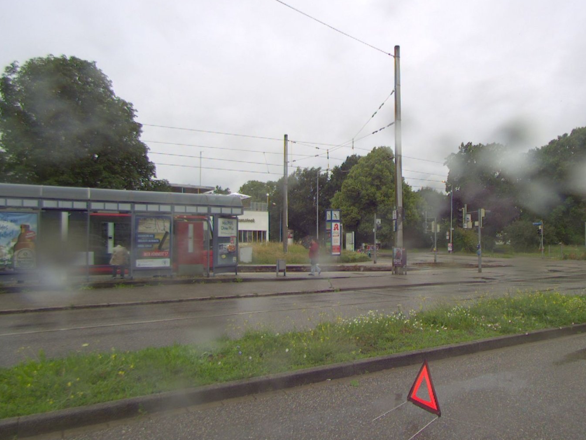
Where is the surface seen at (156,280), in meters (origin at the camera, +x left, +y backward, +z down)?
(4.67, -15.38, 2.00)

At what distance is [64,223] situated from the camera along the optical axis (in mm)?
14749

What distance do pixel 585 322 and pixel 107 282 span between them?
13571 mm

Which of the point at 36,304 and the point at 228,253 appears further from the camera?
the point at 228,253

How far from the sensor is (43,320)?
14.0 m

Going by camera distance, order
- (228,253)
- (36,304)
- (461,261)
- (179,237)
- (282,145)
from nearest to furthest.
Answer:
(36,304) → (179,237) → (228,253) → (461,261) → (282,145)

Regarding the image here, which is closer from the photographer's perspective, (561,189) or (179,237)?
(179,237)

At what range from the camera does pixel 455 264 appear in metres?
27.1

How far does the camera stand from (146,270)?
51.5 ft

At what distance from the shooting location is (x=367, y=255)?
113 feet

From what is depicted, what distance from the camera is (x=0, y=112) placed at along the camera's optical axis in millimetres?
43195

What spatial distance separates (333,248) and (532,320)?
25315mm

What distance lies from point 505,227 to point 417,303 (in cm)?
4973

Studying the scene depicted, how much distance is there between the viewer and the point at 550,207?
56.5m

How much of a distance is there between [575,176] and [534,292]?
5819 centimetres

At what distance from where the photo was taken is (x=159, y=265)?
15842 mm

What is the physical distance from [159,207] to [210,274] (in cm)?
299

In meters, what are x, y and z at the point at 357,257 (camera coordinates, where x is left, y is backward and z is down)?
(-5.00, -32.68, 2.76)

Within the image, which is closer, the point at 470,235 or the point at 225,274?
the point at 225,274

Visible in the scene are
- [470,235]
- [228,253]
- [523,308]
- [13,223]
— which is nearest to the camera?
[523,308]

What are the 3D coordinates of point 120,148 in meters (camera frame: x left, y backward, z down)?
(18.31, -48.73, -7.32)

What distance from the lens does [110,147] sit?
159ft

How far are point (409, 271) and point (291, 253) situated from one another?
40.1 feet
